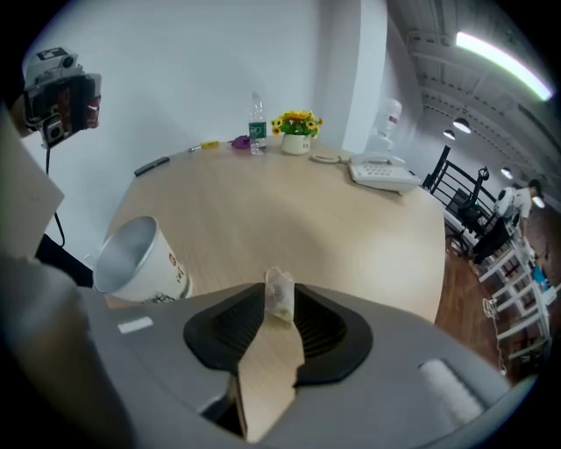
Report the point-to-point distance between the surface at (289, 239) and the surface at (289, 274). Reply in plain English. The vector from the surface at (289, 239) to the surface at (289, 274) has a length of 5.7 cm.
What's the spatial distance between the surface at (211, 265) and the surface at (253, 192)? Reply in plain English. The distance of the surface at (211, 265) from the surface at (253, 192) is about 18.1 cm.
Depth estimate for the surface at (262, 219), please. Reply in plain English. The image puts the surface at (262, 219) at a depth of 22.7 cm.
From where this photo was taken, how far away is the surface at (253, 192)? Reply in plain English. The range from the camera to the surface at (253, 192) is 28.8 cm.
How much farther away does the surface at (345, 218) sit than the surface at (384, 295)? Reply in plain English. The camera's distance to the surface at (345, 218) is greater than its distance to the surface at (384, 295) by 10.6 cm.
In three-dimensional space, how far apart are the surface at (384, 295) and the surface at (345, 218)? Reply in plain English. The actual distance between the surface at (384, 295) and the surface at (345, 218) is close to 14.6 cm.
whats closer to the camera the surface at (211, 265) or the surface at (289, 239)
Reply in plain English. Comparing the surface at (211, 265) with the surface at (289, 239), the nearer to the camera is the surface at (211, 265).
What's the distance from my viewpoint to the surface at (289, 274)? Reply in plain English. The surface at (289, 274) sits 15.5 cm from the camera.
